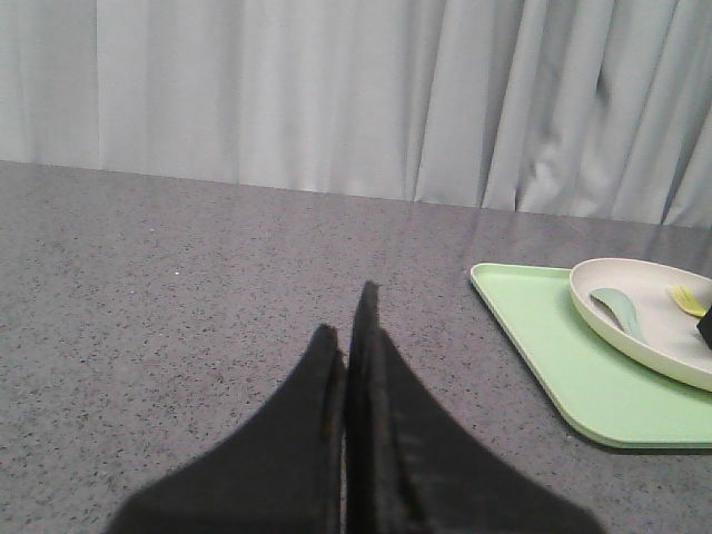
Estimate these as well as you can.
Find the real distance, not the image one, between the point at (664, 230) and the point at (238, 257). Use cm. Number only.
68.4

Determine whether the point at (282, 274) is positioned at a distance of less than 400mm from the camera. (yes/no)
No

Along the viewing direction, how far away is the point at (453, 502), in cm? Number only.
6.1

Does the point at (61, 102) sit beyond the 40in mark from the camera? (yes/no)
No

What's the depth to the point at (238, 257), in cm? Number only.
56.7

